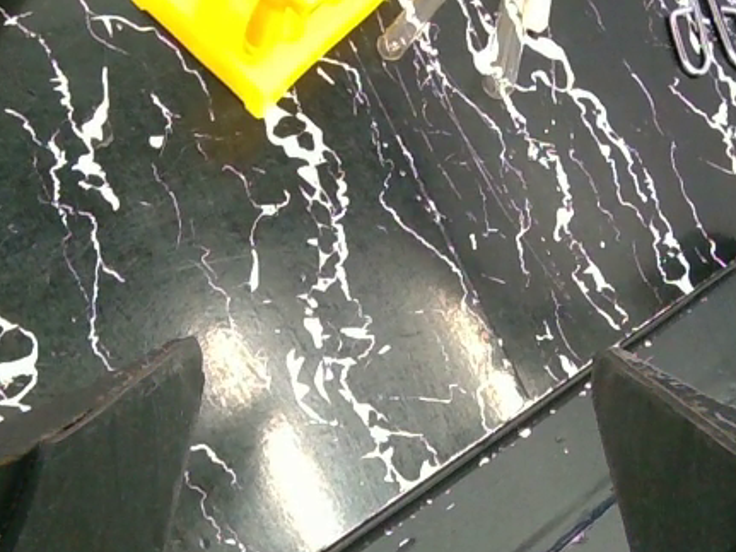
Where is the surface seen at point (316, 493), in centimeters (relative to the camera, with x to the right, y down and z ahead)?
(-2.3, 9.7, 30.0)

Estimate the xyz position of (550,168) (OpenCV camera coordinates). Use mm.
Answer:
(106, -62, 379)

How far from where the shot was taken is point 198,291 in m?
0.298

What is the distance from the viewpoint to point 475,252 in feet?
1.153

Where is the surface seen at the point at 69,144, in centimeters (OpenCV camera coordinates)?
(-12.7, -5.6, 29.1)

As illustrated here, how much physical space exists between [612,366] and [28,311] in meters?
0.232

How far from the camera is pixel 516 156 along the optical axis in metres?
0.372

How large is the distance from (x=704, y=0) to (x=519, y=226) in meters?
0.245

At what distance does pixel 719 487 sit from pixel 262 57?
0.274m

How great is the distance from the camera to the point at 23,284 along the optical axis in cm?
27.5

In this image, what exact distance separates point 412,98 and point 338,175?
6.3 cm

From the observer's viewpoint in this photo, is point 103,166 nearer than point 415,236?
Yes

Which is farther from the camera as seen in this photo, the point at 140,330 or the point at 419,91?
the point at 419,91

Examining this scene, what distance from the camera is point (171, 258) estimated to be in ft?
0.975

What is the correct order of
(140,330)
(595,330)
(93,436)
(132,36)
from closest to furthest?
(93,436), (140,330), (132,36), (595,330)

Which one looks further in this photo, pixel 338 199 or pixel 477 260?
pixel 477 260

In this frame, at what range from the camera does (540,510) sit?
33.4cm

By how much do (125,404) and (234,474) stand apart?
19.3 cm

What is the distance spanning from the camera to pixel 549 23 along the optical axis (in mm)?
399

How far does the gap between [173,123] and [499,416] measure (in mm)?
212

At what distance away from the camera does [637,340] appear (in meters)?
0.381

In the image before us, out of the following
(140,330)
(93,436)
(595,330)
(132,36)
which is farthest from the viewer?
(595,330)

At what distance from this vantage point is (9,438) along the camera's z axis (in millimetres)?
91
